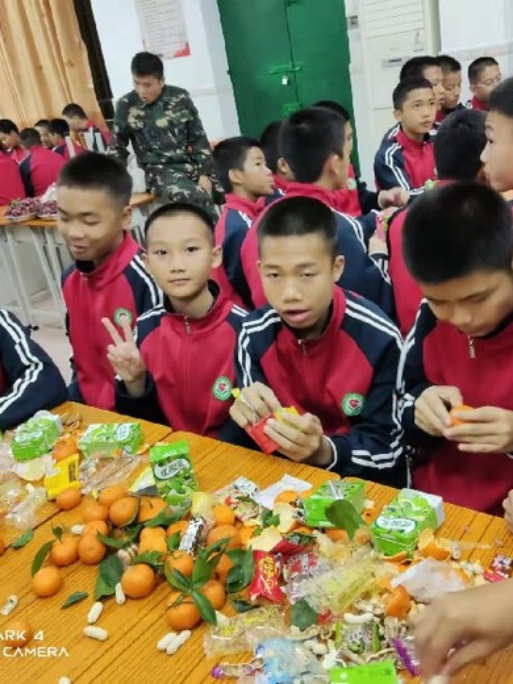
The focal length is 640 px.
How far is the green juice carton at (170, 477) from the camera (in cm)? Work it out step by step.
Opposite edges: (167, 443), (181, 505)
True size ≈ 13.9 cm
Size in pixels = sqrt((181 - 167)^2 + (505 - 443)^2) = 64 px
Depth = focal length * true size / size in pixels = 640 * 13.9 / 64 = 139.0 cm
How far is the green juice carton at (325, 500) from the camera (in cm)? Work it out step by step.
Opposite edges: (302, 517), (365, 486)
True size ≈ 13.6 cm
Size in pixels = sqrt((365 - 302)^2 + (517 - 486)^2) = 70 px
Depth = focal length * true size / size in pixels = 640 * 13.6 / 70 = 124.3 cm
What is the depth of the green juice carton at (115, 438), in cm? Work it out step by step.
Opposite edges: (78, 441), (143, 437)
True size ≈ 16.4 cm
Size in pixels = sqrt((143 - 78)^2 + (441 - 437)^2) = 65 px
Depth = focal length * true size / size in pixels = 640 * 16.4 / 65 = 161.5 cm
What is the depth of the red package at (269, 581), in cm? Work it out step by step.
Opposite edges: (267, 552), (267, 602)
True size ≈ 8.7 cm
Size in pixels = 602 - 552 = 50 px
Depth = focal length * true size / size in pixels = 640 * 8.7 / 50 = 111.4 cm
